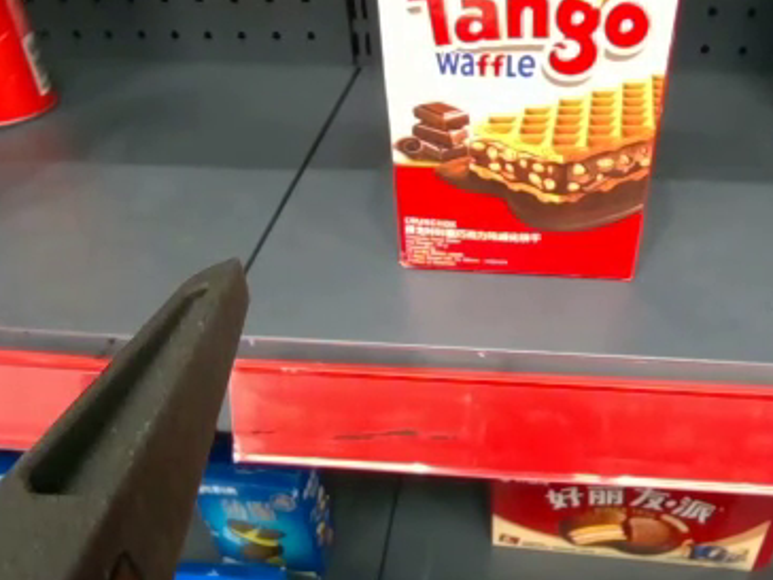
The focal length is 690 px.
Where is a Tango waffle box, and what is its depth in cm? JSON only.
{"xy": [527, 9], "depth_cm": 24.7}
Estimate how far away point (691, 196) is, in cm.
35.7
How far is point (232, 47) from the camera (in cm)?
50.5
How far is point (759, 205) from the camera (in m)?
0.35
